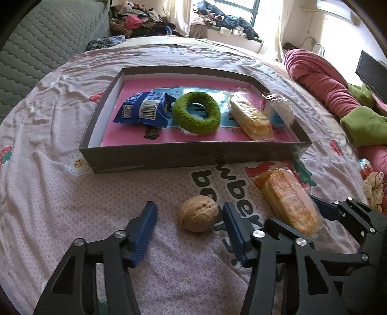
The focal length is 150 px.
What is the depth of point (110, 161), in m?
0.129
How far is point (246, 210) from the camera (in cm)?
13.5
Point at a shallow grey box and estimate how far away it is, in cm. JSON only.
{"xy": [193, 152], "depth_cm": 14.3}
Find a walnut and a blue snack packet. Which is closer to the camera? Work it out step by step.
Walnut: at (197, 213), depth ≈ 11.0 cm
Blue snack packet: at (144, 109), depth ≈ 16.4 cm
Compare the depths: 11.0 < 16.4
Closer to the camera: walnut
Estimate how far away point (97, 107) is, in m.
0.153
